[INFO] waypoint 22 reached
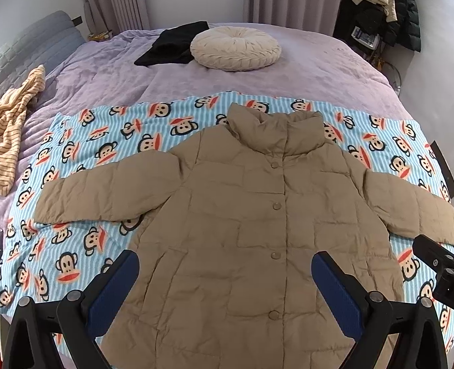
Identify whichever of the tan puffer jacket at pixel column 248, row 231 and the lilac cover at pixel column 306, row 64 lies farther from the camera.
The lilac cover
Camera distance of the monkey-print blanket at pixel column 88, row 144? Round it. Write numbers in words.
Fifty-two centimetres
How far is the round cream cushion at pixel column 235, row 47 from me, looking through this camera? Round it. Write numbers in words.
Sixty-three centimetres
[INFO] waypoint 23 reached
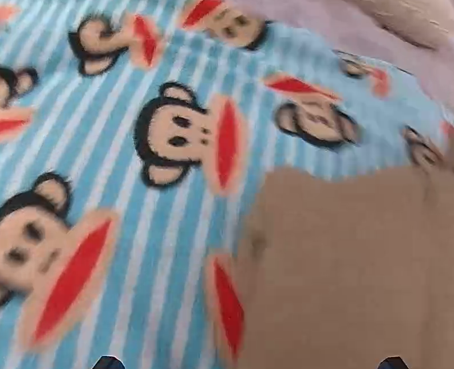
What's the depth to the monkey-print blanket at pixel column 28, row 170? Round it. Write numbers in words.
Seventeen centimetres
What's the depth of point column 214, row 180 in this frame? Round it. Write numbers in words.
Twenty-one centimetres
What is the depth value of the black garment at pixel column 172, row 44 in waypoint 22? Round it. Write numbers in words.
Seventy-seven centimetres
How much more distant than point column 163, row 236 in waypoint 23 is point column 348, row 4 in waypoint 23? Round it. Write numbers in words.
Twenty-nine centimetres
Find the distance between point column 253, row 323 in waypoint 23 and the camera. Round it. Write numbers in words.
Thirteen centimetres
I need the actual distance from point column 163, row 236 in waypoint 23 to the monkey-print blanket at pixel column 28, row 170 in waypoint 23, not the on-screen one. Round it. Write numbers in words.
Eight centimetres
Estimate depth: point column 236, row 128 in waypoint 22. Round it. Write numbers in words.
Forty-seven centimetres
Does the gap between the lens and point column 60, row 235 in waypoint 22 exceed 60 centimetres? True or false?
False
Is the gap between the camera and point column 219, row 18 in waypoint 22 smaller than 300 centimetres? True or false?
True
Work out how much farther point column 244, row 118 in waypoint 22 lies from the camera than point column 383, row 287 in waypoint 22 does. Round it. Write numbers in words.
Nineteen centimetres
